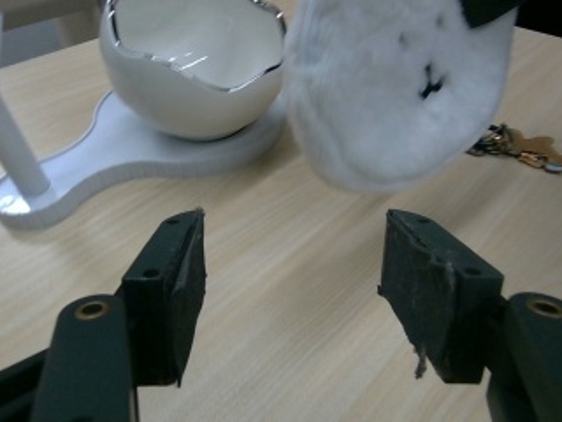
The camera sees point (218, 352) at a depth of 194 millimetres.
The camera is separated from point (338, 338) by 201 millimetres.
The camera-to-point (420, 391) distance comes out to 184 millimetres.
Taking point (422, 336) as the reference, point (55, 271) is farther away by 141 millimetres.
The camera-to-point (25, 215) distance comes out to 241 millimetres.
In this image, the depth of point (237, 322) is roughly 206 millimetres.
